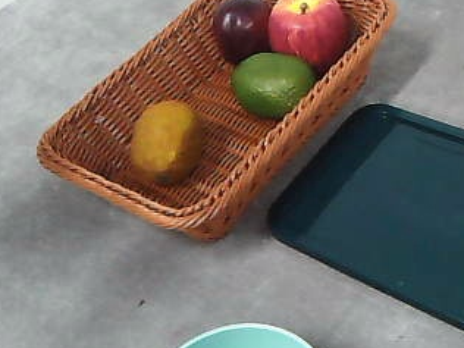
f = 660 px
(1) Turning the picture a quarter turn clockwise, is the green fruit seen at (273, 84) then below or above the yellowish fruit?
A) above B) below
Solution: B
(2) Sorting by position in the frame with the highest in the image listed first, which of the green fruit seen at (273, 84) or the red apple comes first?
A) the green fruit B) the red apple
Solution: B
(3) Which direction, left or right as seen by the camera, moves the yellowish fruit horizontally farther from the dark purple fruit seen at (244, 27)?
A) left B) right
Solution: A
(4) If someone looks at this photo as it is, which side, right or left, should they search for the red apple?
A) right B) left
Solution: A
